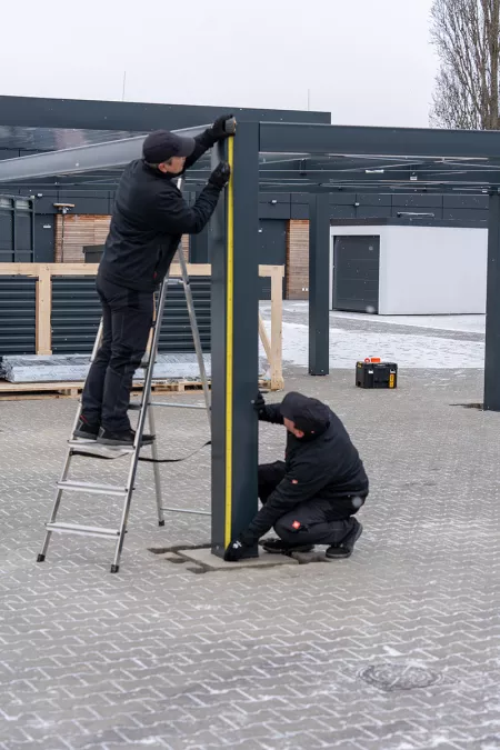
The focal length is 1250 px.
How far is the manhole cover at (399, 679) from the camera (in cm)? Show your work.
Edge pixels: (361, 677), (438, 677)
Actual size: about 36.0 cm
Size in the image = 438 - 361 = 77 px
Depth = focal length * actual size / size in the image = 1250 * 36.0 / 77 = 584.4 cm
